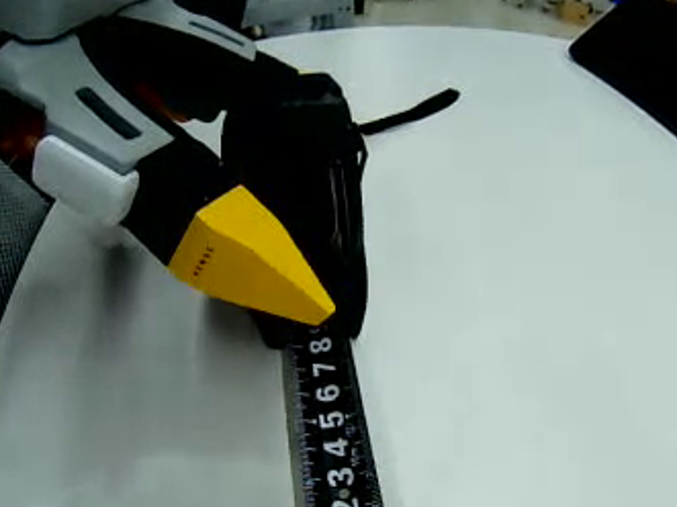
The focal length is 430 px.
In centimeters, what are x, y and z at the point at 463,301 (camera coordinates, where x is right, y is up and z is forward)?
(5.2, -1.9, 17.5)

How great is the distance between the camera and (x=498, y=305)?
172 millimetres

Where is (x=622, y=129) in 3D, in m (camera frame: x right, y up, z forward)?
(0.221, 0.109, 0.282)

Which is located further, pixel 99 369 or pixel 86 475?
pixel 99 369

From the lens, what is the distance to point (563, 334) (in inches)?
6.30

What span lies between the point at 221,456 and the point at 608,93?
42.1cm

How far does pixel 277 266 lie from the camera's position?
12.1cm

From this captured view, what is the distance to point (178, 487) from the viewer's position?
12.8cm

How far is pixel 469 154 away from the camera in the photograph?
0.820 feet

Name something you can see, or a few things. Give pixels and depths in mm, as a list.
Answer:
- case (311, 174): 143 mm

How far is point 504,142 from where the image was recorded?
26.1cm

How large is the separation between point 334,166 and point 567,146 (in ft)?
0.65

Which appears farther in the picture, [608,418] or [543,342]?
[543,342]

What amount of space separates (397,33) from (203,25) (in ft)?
1.03

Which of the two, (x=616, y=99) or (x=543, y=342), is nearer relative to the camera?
(x=543, y=342)

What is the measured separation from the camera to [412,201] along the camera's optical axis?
8.70 inches

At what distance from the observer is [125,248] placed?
0.22 meters

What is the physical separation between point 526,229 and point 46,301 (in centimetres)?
25.5
